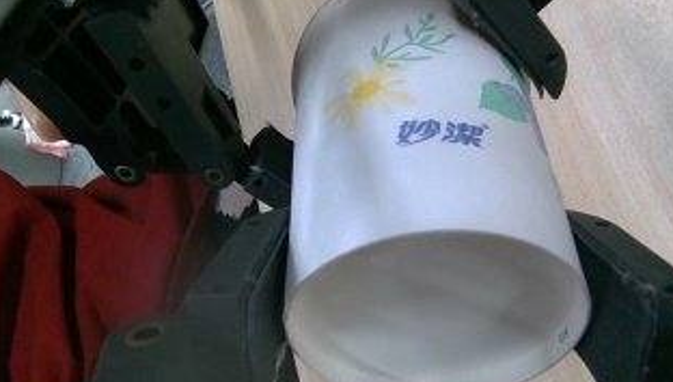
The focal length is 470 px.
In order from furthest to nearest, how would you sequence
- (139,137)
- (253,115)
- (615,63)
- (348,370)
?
(253,115) > (615,63) > (139,137) > (348,370)

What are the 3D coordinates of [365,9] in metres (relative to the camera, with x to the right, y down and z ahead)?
(0.006, -0.036, 0.096)

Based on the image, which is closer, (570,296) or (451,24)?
(570,296)

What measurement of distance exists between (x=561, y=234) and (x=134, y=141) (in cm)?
9.8

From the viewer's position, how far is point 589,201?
0.478 feet

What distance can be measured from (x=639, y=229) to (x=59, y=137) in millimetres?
160

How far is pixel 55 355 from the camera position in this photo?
0.856ft

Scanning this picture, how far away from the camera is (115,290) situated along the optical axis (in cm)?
28.5

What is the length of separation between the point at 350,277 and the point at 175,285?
240 mm

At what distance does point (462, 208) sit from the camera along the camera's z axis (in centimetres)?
6.0

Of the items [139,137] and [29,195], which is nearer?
[139,137]

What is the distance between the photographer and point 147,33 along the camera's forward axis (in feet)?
0.33

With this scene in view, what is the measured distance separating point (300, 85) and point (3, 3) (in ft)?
0.17

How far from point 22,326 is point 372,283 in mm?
293

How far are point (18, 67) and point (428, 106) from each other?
8.2 centimetres

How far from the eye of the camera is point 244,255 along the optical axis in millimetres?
71

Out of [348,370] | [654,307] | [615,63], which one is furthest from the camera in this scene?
[615,63]

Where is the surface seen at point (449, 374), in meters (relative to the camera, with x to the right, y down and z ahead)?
(0.020, 0.033, 0.081)

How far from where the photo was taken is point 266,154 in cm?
13.0

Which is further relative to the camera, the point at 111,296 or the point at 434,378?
the point at 111,296

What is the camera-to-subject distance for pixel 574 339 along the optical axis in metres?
0.07

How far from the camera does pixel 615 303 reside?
0.07 meters

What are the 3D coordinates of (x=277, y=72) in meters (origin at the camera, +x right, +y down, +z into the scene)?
(-0.028, -0.057, 0.232)
